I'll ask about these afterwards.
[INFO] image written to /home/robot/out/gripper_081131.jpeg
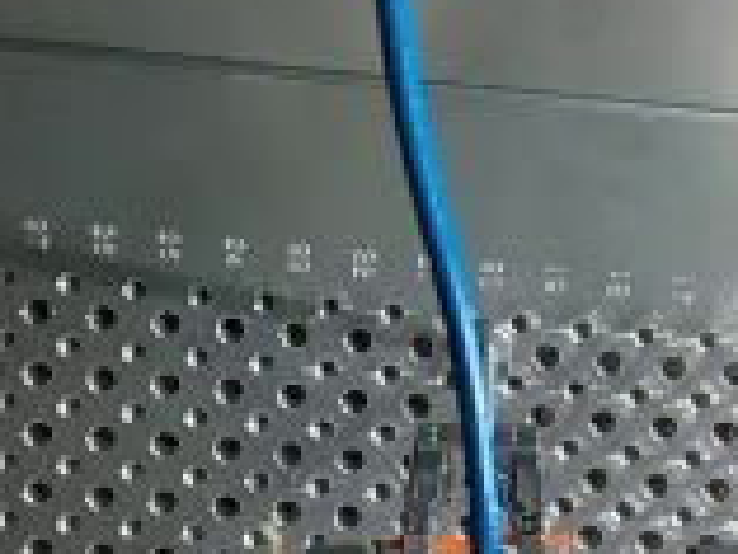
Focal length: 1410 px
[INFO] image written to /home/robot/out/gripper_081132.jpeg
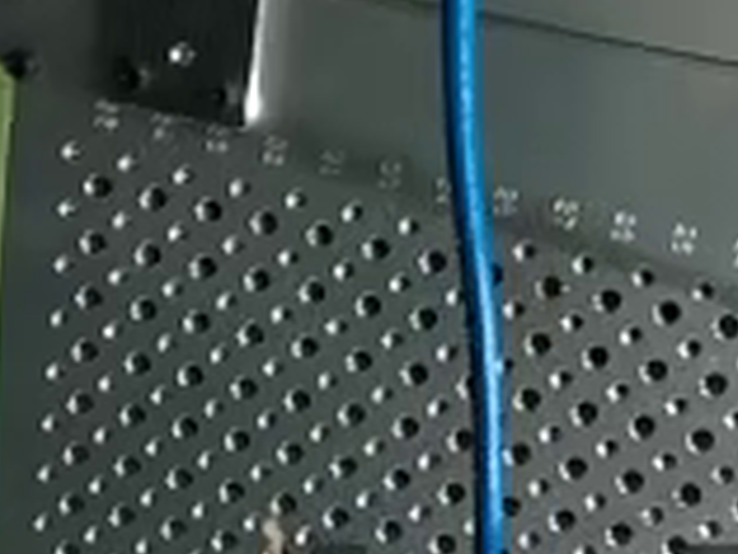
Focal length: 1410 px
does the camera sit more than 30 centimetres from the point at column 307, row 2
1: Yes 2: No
1
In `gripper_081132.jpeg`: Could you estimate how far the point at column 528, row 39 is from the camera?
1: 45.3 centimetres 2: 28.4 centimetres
1
